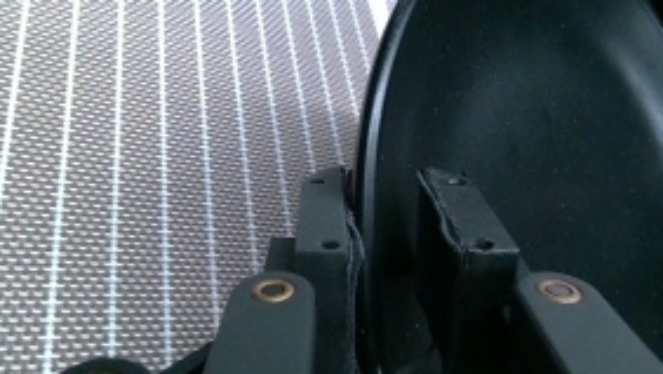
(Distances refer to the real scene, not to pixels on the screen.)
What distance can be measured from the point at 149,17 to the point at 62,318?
0.330 ft

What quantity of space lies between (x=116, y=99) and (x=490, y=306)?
12.0 centimetres

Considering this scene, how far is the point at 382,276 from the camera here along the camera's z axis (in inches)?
3.65

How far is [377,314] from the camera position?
8.2 cm

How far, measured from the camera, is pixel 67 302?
0.12 meters

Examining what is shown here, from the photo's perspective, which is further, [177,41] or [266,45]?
[266,45]

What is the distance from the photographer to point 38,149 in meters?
0.13

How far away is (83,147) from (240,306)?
92 mm

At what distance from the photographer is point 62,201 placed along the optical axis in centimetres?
12.6

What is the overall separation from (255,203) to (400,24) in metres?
0.07

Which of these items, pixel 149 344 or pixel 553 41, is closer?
pixel 149 344

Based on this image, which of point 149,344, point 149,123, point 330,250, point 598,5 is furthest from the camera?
point 598,5

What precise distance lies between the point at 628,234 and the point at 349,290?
16.2cm

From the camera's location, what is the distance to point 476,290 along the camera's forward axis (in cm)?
7.4

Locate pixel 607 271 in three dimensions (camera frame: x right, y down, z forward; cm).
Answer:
(10.4, 3.2, 18.9)

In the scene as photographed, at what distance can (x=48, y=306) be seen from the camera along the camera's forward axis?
0.11 metres

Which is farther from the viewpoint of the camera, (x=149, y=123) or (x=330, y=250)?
(x=149, y=123)

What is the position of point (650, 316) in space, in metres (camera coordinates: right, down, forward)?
(0.124, 0.050, 0.196)

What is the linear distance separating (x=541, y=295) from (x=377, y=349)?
0.03m

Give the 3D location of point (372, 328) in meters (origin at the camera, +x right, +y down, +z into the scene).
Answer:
(0.007, 0.022, 0.081)

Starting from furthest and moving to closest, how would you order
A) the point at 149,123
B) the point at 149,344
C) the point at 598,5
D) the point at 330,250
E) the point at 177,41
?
the point at 598,5, the point at 177,41, the point at 149,123, the point at 149,344, the point at 330,250

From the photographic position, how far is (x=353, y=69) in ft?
0.71

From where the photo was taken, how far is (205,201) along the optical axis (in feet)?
0.48
